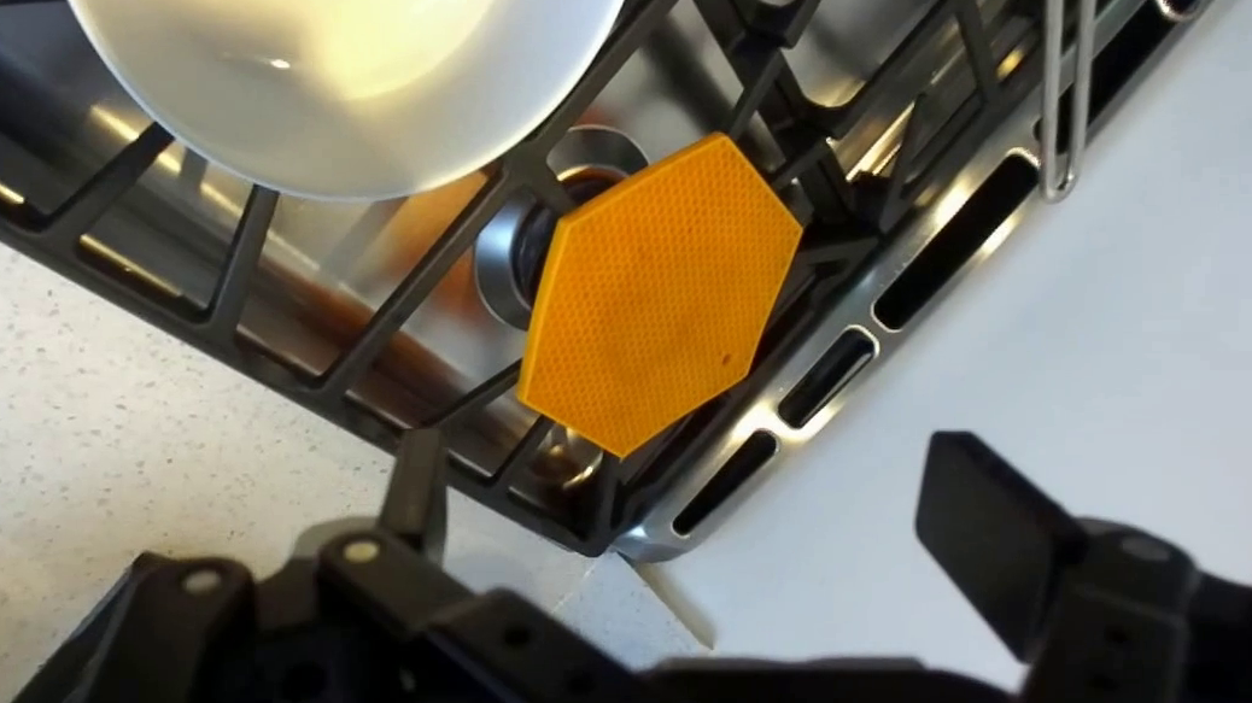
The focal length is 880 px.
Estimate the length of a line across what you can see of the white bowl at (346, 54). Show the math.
Physical size: about 15.1 cm
Opposite edges: (105, 62), (590, 62)
Size in the image = 590 - 105 = 485 px
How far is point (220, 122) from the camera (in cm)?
26.1
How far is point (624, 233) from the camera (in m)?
0.433
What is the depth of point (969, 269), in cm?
57.9
